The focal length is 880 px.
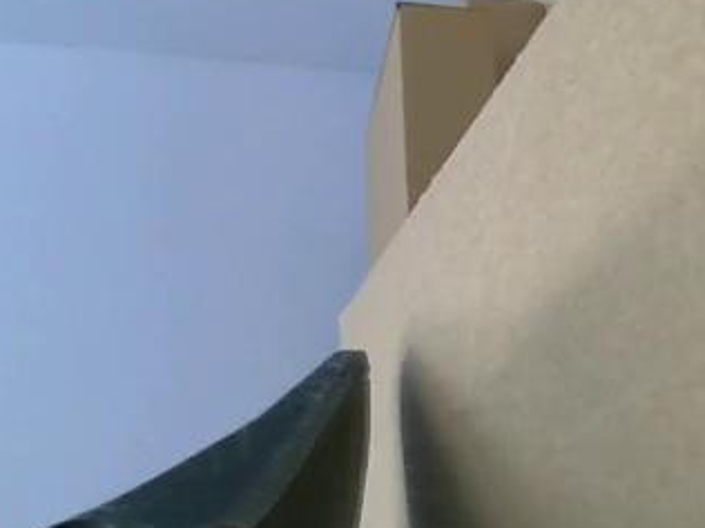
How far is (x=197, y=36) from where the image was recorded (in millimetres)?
845

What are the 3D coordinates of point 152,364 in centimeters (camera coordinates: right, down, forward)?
(-16.3, 8.4, 75.8)

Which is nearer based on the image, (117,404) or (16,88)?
(117,404)

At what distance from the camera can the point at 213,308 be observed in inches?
30.79

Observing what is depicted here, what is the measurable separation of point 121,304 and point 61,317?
0.048 metres

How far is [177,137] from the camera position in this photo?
2.760 feet

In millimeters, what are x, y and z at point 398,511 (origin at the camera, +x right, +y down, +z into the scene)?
(8, 43, 154)

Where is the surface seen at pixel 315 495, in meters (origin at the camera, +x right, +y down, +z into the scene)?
(-0.004, 0.027, 0.104)

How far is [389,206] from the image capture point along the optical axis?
57.4cm

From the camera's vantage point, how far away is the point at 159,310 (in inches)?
30.56

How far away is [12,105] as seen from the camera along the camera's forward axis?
83.3cm

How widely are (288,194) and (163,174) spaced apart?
11.3 cm

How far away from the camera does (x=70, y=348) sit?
756 millimetres

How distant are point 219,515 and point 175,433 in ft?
2.227

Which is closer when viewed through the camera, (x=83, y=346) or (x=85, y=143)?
(x=83, y=346)

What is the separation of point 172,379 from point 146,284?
0.291 ft

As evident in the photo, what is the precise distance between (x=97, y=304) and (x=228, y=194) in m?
0.150

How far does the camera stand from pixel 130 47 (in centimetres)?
86.0

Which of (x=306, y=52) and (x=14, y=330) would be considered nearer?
(x=14, y=330)

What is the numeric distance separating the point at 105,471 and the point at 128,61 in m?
0.384

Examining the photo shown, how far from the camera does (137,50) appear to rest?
86.4 centimetres
